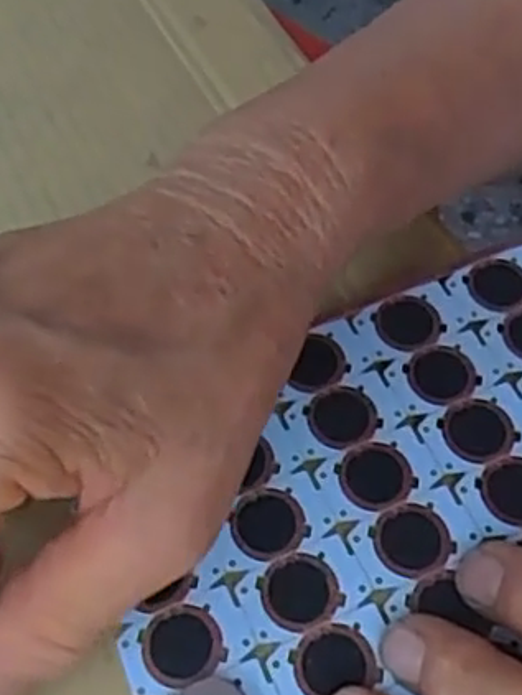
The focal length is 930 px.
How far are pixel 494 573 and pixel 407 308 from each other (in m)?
0.080

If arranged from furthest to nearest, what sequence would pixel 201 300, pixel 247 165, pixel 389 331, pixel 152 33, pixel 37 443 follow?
pixel 152 33 → pixel 389 331 → pixel 247 165 → pixel 201 300 → pixel 37 443

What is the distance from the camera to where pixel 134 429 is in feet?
0.579

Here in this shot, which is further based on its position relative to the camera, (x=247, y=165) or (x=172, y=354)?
(x=247, y=165)

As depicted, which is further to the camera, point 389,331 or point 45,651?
point 389,331

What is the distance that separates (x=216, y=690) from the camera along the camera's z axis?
0.216 meters

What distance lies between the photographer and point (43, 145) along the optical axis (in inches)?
12.48

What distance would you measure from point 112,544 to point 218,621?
4.8cm

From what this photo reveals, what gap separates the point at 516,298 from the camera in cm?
26.9

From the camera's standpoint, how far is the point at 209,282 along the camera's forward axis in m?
0.189

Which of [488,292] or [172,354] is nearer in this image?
[172,354]

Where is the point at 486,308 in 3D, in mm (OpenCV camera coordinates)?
(64, -11, 267)

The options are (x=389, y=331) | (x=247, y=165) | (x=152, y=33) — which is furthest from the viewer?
(x=152, y=33)

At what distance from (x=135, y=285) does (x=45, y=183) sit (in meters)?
0.142

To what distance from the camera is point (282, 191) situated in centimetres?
20.4

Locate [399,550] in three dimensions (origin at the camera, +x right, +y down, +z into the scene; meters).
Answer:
(0.033, 0.048, 0.234)

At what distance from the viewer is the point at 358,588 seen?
0.229m

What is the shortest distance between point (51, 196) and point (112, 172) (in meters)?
0.022

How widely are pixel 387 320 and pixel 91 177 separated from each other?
11.4 cm

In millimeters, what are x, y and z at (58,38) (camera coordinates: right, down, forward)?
(-80, -121, 353)

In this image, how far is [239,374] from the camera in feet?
0.627

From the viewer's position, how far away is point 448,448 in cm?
24.6

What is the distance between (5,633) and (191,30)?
0.776 ft
